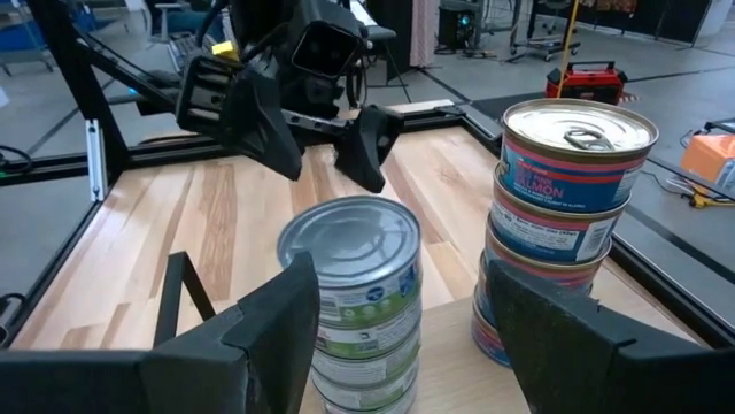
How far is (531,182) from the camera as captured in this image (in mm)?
227

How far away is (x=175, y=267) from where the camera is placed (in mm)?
235

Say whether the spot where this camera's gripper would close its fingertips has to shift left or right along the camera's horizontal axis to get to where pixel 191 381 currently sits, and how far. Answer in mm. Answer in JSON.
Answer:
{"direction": "left", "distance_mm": 33}

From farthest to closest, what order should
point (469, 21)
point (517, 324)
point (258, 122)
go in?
point (469, 21) > point (258, 122) > point (517, 324)

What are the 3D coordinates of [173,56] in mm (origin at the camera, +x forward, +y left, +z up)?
(1150, 620, 474)

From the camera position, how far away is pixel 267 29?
0.313m

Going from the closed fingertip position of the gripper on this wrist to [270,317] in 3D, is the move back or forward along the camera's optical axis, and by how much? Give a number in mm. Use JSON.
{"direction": "back", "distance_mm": 39}

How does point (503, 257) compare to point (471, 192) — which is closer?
point (503, 257)

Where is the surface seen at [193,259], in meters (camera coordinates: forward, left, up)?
(0.510, 0.247, -0.069)

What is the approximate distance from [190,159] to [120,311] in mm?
390

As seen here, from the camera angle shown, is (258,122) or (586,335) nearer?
(586,335)

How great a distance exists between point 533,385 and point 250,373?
0.207 ft

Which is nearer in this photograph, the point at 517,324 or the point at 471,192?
the point at 517,324

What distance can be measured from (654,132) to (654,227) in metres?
2.164

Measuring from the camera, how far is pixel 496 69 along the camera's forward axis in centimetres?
419.7

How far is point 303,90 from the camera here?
28.8 cm

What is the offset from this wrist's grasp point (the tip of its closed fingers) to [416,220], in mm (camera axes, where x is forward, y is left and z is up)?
(117, -16, 12)

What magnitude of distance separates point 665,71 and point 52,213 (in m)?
5.178

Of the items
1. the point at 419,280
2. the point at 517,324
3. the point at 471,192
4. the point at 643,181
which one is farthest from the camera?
the point at 643,181

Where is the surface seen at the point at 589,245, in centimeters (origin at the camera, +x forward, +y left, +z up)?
(23.6, -13.8, -2.3)

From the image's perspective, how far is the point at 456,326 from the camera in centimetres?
35.7

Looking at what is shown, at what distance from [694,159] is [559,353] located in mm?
2795

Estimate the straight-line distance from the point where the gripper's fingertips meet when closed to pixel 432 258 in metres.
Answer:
0.396

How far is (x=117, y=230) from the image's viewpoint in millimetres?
567

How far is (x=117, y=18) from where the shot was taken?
4.964m

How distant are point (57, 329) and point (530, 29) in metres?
5.557

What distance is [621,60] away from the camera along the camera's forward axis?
4.376m
